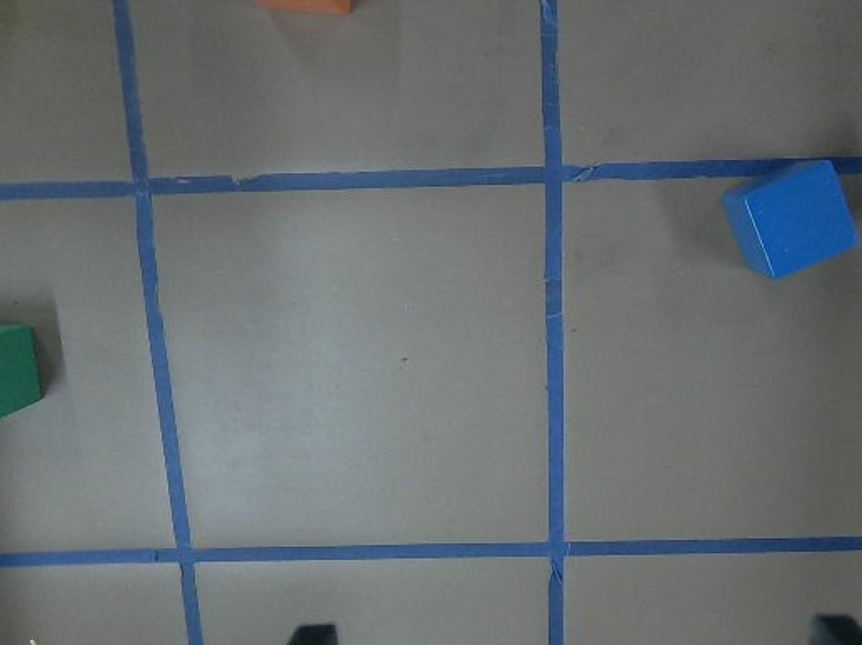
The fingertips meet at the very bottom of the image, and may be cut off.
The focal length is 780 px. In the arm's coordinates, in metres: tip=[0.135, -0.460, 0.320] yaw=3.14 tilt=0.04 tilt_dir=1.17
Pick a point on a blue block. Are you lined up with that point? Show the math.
Blue block: pixel (792, 220)
Going straight down, the gripper lands at: (541, 372)
Gap right in the image ~ 0.134 m
Gap up in the image ~ 0.089 m
Image right, in the arm's axes = (cos(yaw), sin(yaw)) = (cos(3.14), sin(3.14)) = (-1.000, 0.002)
Image up, in the arm's axes = (-sin(yaw), cos(yaw)) = (-0.002, -1.000)
Move = gap right * image right + gap up * image up = 0.134 * (-1.000, 0.002) + 0.089 * (-0.002, -1.000) = (-0.134, -0.089) m
Goal = tip + move = (0.135, -0.460) + (-0.134, -0.089) = (0.001, -0.549) m
Length of the move = sqrt((-0.134)**2 + (-0.089)**2) = 0.161 m
Lined up (within 0.02 m)? 0.161 >= 0.02, so no
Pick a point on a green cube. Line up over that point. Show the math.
Green cube: pixel (5, 370)
Going straight down, the gripper lands at: (541, 372)
Gap right in the image ~ -0.315 m
Gap up in the image ~ 0.013 m
Image right, in the arm's axes = (cos(yaw), sin(yaw)) = (cos(3.14), sin(3.14)) = (-1.000, 0.002)
Image up, in the arm's axes = (-sin(yaw), cos(yaw)) = (-0.002, -1.000)
Move = gap right * image right + gap up * image up = -0.315 * (-1.000, 0.002) + 0.013 * (-0.002, -1.000) = (0.315, -0.014) m
Goal = tip + move = (0.135, -0.460) + (0.315, -0.014) = (0.450, -0.474) m
Length of the move = sqrt(0.315**2 + (-0.014)**2) = 0.315 m
Lined up before moving (within 0.02 m)? 0.315 >= 0.02, so no
